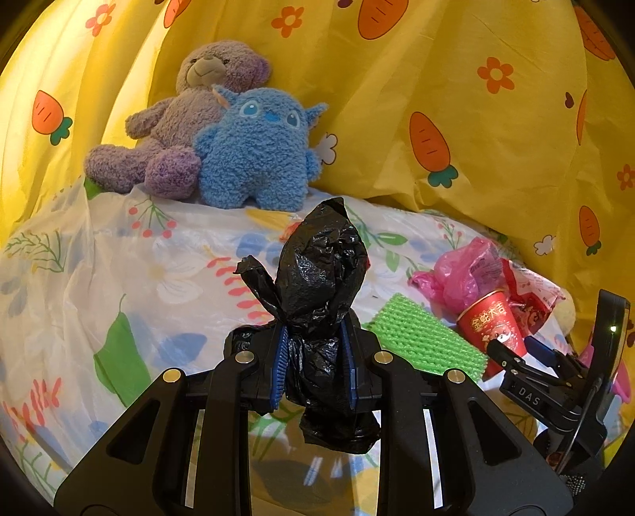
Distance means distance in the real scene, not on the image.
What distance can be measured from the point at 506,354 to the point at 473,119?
411mm

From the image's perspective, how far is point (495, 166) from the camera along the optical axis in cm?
34.0

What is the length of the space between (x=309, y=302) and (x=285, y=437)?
10.6cm

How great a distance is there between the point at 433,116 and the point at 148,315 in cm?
51.6

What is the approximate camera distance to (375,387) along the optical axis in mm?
65

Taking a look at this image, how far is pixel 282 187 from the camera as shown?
330mm

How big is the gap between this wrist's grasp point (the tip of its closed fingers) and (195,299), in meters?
0.123

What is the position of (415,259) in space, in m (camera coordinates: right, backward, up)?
(0.151, -0.339, -0.010)

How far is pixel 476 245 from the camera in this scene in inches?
9.41

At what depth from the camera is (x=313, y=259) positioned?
0.321 feet

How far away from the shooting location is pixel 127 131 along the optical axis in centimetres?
32.6

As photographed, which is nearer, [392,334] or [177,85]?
[392,334]

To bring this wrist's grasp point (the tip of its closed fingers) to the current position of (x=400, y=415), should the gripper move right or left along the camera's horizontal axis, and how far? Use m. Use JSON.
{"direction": "right", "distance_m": 0.023}

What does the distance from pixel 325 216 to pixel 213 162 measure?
25.1 centimetres

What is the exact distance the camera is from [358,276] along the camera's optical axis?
0.100m

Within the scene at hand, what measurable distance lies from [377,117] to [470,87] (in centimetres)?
23.0

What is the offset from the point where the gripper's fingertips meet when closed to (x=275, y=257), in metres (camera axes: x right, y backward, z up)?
(-0.044, -0.140, 0.031)

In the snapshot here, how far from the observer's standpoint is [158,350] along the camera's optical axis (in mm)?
144

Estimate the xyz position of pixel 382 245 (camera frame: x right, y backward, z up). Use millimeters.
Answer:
(99, -341, 12)

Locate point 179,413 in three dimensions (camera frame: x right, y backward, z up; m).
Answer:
(-0.039, -0.051, -0.047)

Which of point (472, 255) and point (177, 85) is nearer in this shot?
point (472, 255)

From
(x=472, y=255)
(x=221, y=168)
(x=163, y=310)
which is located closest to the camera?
(x=163, y=310)

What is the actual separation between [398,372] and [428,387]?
1.4cm

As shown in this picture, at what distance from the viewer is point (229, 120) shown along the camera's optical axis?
0.289m

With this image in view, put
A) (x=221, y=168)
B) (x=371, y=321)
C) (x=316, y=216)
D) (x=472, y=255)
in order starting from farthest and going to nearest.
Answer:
(x=221, y=168) > (x=472, y=255) > (x=371, y=321) > (x=316, y=216)

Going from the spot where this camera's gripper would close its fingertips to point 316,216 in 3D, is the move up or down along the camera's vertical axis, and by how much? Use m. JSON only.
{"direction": "up", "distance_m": 0.051}
